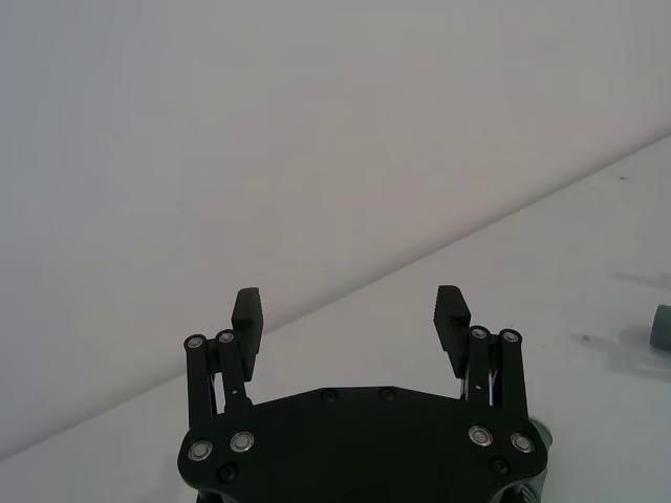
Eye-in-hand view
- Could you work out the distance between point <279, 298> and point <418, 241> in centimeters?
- 16.3 cm
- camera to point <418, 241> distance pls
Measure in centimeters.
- 42.3 cm
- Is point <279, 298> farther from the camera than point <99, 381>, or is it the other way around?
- Point <279, 298>
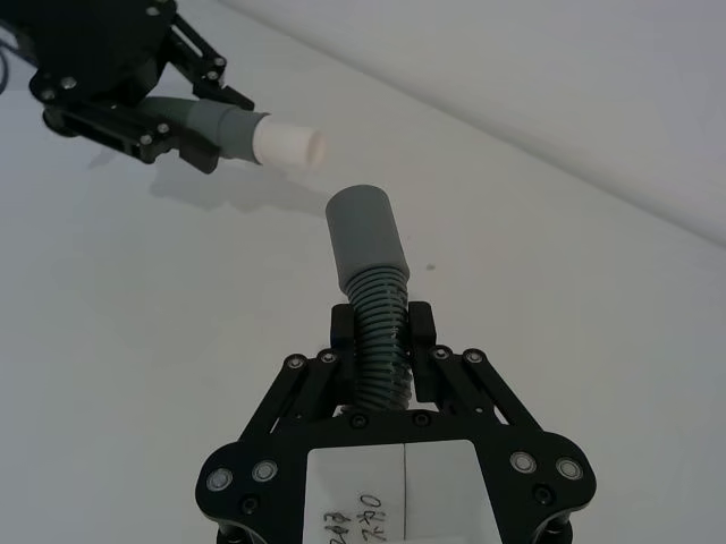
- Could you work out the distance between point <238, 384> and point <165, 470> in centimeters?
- 5.3 cm
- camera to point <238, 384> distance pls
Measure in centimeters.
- 24.3 cm
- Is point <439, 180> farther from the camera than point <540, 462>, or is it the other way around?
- Point <439, 180>
